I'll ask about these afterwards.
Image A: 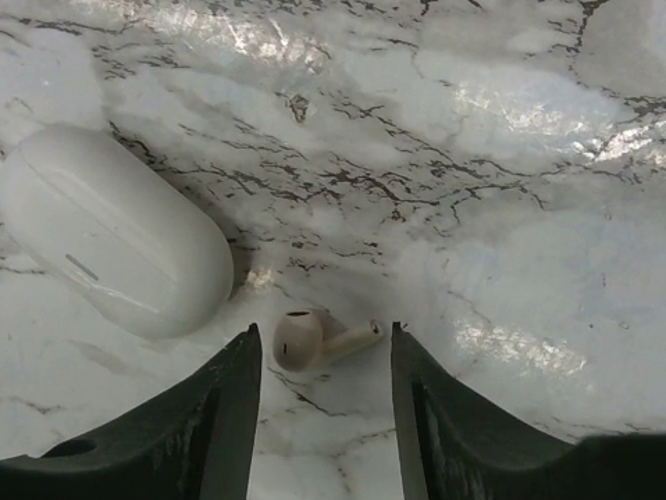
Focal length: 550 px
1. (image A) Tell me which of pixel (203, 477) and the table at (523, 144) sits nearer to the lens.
Pixel (203, 477)
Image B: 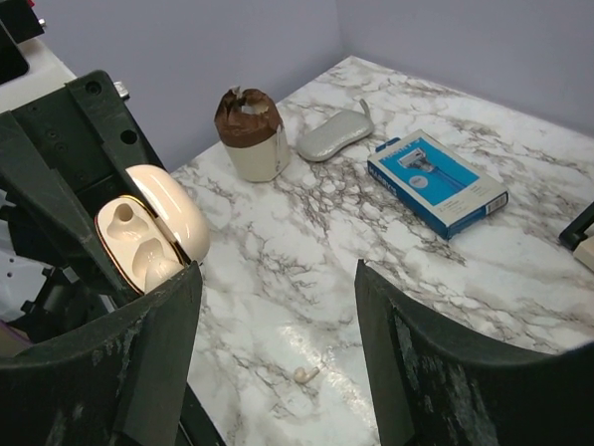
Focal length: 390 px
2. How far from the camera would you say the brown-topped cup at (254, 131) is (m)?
0.641 m
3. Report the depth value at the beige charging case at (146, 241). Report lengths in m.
0.158 m
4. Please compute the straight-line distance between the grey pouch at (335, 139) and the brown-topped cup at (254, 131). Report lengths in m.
0.167 m
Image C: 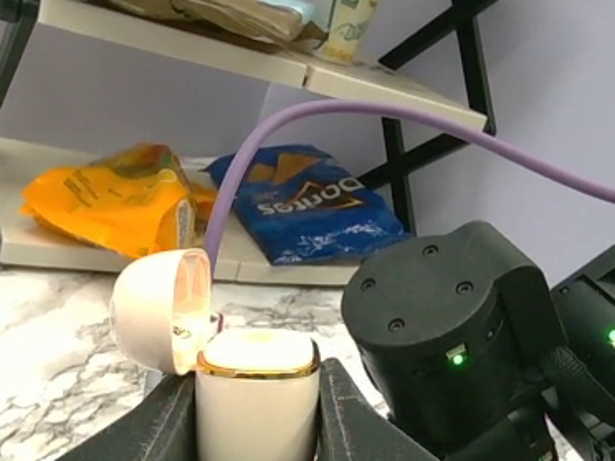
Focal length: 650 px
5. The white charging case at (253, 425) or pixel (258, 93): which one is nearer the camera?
The white charging case at (253, 425)
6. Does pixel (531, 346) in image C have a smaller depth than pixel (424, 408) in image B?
Nope
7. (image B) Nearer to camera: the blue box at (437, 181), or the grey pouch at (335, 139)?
The blue box
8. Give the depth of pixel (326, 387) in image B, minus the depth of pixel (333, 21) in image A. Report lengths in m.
0.321 m
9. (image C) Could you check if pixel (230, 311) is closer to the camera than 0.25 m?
Nope
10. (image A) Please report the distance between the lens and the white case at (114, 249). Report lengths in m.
0.140 m
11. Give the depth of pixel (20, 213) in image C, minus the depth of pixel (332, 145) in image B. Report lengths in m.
-0.125 m
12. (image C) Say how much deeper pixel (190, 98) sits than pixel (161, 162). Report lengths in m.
0.296 m
